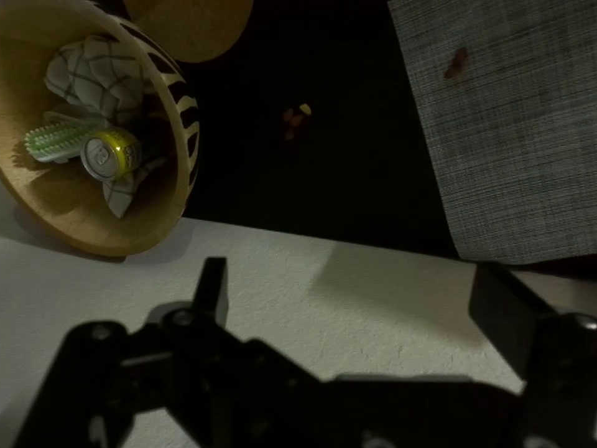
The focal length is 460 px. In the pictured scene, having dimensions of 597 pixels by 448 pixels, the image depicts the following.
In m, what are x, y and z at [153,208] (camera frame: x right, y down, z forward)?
(-0.191, -0.021, 0.588)

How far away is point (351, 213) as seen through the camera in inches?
24.13

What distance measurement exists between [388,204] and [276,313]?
0.203m

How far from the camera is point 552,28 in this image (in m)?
0.455

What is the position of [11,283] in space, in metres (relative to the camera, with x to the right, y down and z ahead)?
(-0.367, 0.076, 0.557)

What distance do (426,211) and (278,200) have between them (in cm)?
19.7

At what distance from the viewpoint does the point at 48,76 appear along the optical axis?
0.543 m

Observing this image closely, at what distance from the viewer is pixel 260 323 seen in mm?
495

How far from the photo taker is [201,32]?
55.1cm

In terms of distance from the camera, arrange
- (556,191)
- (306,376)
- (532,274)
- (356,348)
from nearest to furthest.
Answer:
(306,376) < (356,348) < (556,191) < (532,274)

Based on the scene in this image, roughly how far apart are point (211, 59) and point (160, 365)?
1.717 feet

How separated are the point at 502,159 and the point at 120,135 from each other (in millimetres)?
431

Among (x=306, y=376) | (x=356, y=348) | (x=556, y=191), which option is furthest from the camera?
(x=556, y=191)

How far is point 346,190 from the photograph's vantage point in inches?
23.61

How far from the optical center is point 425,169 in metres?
0.556

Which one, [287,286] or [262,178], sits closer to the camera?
[287,286]

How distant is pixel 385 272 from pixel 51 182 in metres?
0.456

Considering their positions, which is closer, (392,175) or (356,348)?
(356,348)

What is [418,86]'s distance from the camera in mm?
515

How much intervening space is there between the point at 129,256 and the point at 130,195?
0.085 m

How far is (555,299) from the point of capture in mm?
540

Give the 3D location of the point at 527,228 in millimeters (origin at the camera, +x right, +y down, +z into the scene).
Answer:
(262, 5, 548)
